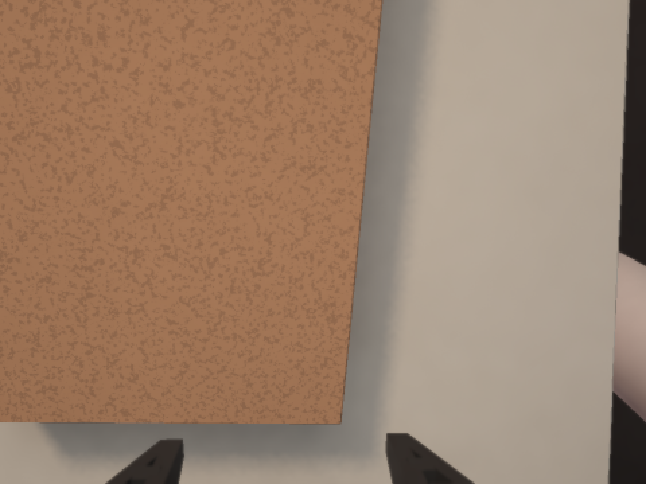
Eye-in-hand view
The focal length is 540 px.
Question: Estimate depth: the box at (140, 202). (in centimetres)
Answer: About 19.2 centimetres

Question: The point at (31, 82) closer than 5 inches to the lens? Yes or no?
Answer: No

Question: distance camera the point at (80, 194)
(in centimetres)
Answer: About 18.9 centimetres

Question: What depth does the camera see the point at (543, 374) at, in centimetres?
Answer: About 28.0 centimetres

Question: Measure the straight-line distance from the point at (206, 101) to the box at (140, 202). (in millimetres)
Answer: About 43 millimetres

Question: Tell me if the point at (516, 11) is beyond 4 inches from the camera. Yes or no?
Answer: Yes

